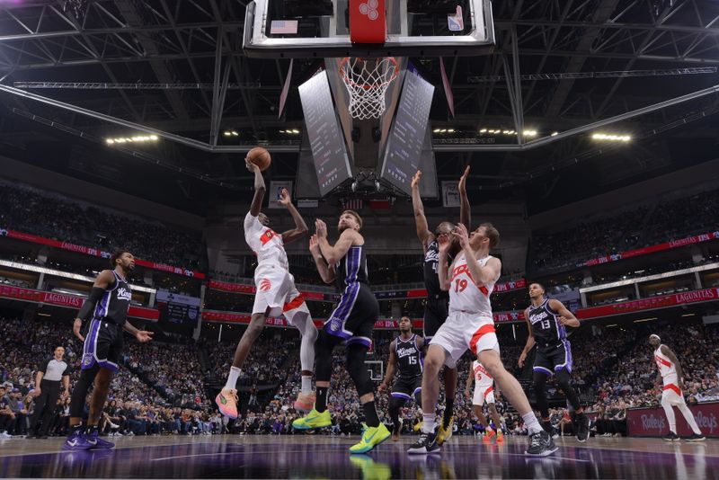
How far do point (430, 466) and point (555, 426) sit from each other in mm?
15242

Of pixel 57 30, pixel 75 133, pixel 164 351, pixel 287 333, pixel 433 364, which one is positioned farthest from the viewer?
pixel 287 333

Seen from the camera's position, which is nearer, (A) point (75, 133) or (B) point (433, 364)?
(B) point (433, 364)

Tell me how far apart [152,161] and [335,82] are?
1601 centimetres

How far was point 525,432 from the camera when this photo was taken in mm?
16719

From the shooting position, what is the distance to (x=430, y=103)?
1359cm

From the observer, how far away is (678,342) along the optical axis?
79.6 feet

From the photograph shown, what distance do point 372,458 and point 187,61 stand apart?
22444mm

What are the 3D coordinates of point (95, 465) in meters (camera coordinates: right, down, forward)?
(-1.79, 1.53, 3.20)

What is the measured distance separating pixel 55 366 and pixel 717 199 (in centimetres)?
3170

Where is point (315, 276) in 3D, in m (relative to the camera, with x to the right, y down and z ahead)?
(-3.52, 2.94, 38.00)

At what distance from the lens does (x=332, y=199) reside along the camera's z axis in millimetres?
14719

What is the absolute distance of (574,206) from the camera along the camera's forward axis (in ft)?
107

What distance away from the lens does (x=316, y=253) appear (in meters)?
4.98

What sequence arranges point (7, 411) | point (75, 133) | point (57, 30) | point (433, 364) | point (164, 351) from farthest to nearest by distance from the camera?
point (164, 351), point (75, 133), point (57, 30), point (7, 411), point (433, 364)

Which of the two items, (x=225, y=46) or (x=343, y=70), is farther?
(x=225, y=46)

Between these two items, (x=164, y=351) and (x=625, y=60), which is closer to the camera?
(x=625, y=60)

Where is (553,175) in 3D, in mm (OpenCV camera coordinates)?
(12677, -4206, 30812)

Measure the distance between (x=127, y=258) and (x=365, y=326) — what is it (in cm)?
303

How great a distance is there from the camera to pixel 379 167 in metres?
12.0

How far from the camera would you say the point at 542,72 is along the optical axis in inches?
902

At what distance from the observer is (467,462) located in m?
3.69

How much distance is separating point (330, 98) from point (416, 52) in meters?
7.52
